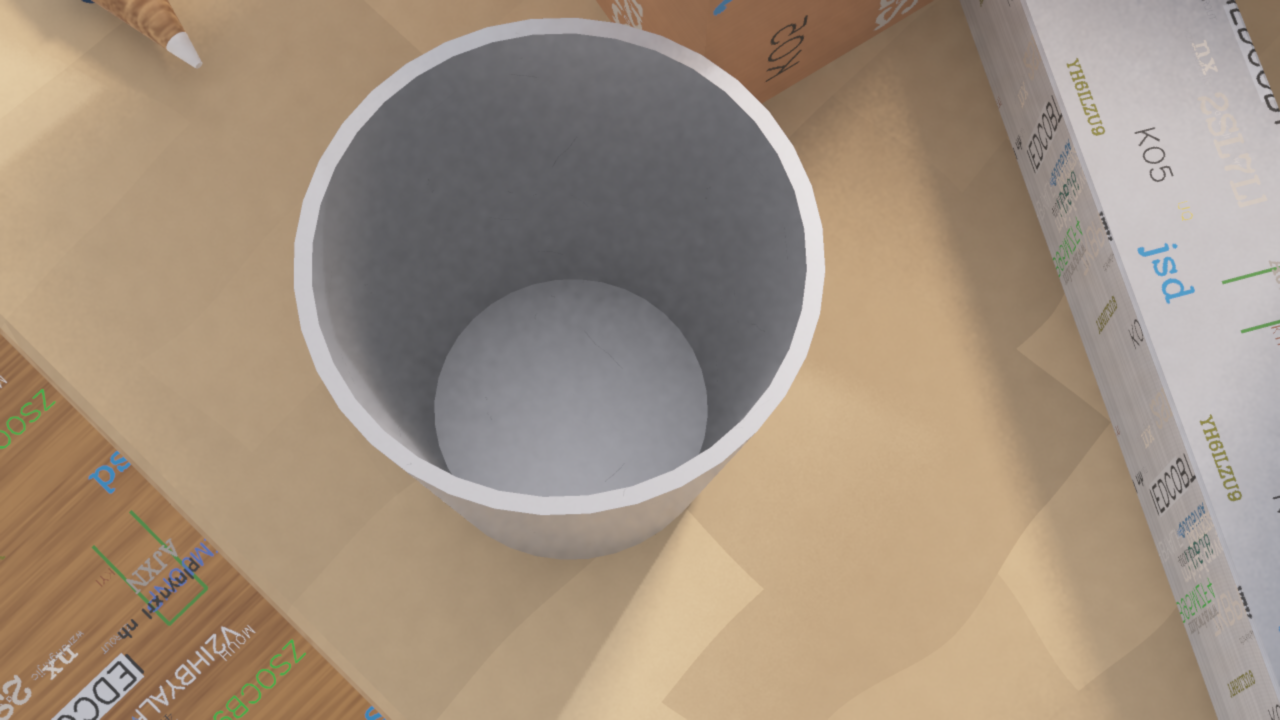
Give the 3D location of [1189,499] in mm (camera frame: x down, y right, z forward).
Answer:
(27, 105, 409)

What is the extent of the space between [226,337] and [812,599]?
0.133m

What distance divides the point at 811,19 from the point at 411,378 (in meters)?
0.110

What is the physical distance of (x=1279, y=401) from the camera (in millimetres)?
406

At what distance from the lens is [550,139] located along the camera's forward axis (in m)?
0.403

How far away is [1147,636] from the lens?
0.432 m

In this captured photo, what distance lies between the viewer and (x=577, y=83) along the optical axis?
1.267 feet

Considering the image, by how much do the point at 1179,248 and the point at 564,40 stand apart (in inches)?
5.08

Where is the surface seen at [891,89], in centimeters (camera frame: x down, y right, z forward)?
(-5.9, 5.5, 47.0)

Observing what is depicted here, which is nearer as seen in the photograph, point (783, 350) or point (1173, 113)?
point (783, 350)

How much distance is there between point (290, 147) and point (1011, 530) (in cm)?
17.3

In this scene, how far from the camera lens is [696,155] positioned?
1.286ft

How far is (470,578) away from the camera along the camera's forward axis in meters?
0.435

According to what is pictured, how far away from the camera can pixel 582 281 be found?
0.451 metres

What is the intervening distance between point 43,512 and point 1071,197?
3.361 feet

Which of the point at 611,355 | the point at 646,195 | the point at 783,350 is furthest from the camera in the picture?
the point at 611,355

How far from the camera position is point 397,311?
0.411m

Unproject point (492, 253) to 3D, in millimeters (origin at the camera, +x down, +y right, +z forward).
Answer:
(-21, -30, 433)

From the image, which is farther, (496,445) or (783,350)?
(496,445)

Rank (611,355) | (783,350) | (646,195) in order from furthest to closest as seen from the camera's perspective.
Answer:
(611,355)
(646,195)
(783,350)

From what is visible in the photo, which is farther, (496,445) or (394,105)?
(496,445)

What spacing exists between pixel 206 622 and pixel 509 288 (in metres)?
0.921

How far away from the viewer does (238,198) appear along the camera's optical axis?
46.0 cm
